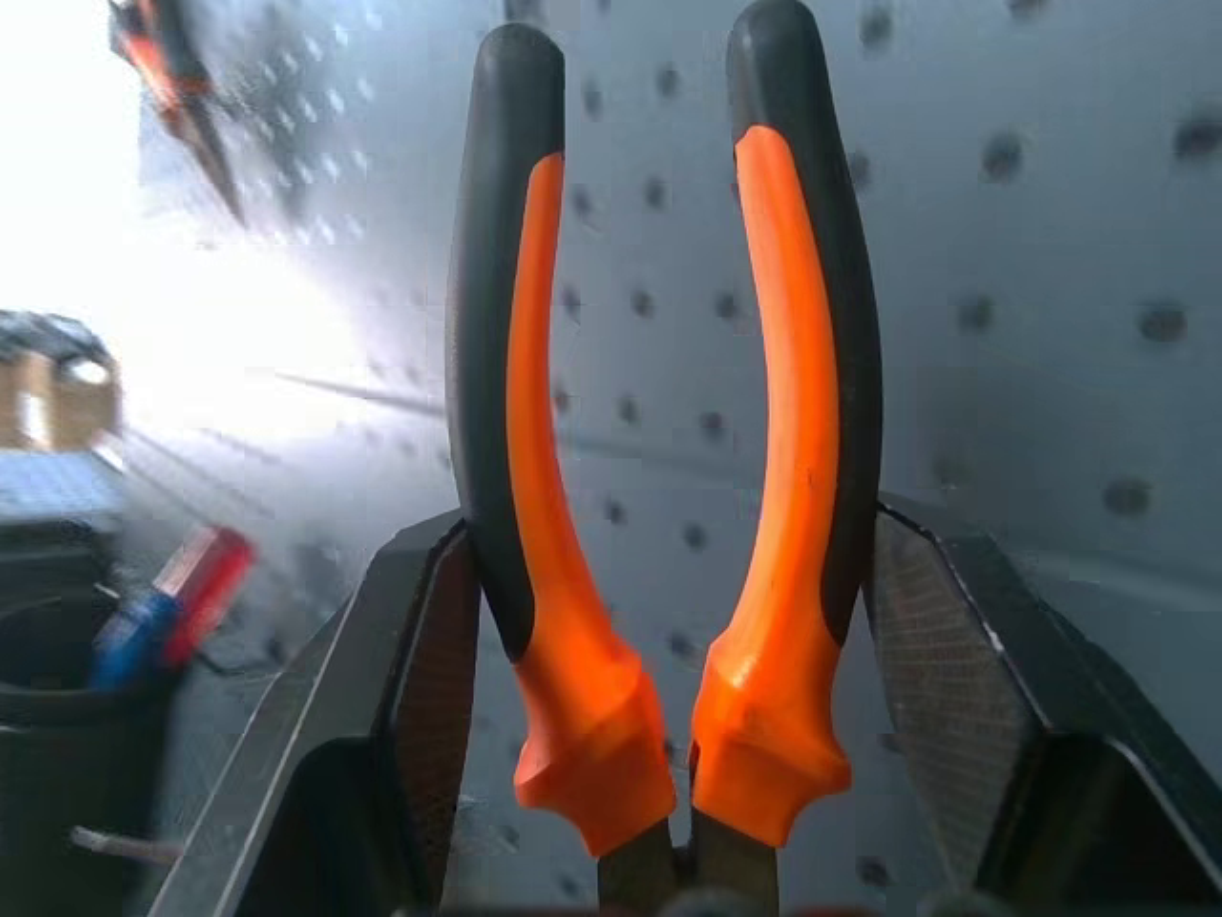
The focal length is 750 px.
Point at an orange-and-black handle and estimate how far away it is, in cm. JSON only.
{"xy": [592, 765], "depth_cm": 8.5}
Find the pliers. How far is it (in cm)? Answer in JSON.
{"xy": [766, 755], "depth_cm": 8.3}
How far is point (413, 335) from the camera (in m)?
0.234
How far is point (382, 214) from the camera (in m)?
0.241
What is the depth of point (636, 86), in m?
0.162
